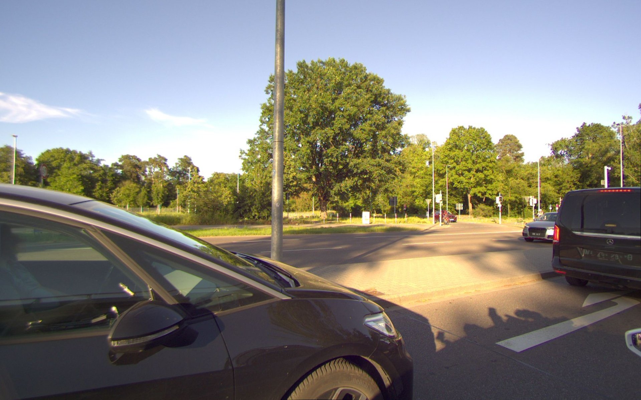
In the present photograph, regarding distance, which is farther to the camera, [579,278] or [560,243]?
[579,278]

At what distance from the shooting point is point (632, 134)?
170 feet

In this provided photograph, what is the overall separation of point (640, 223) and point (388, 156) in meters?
33.9

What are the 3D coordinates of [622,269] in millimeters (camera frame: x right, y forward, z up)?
(4784, 5244, -1034)

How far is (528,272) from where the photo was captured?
6960mm

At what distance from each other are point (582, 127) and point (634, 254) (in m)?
91.5

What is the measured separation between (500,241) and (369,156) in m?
26.5

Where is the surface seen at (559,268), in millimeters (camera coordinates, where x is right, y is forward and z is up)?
(4274, 5933, -1142)

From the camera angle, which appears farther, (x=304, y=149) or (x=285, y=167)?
(x=304, y=149)

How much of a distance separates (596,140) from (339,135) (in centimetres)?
6020

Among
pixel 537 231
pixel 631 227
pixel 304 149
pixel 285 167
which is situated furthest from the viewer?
pixel 304 149

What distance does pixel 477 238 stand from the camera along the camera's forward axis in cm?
1529

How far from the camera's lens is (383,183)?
1556 inches

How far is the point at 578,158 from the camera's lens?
7577 cm

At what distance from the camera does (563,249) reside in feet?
19.6

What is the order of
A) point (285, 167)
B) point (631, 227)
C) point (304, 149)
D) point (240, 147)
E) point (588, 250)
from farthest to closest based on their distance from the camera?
point (240, 147), point (304, 149), point (285, 167), point (588, 250), point (631, 227)

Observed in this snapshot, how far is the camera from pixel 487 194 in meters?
74.6

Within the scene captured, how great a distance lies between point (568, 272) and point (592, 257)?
0.46 m

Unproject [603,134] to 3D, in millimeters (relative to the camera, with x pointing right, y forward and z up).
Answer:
(56788, 66532, 13236)

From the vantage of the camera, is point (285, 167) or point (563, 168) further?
point (563, 168)

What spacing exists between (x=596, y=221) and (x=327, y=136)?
33.7m

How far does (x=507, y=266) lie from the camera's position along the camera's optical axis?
735 cm

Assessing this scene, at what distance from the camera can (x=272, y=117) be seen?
530cm
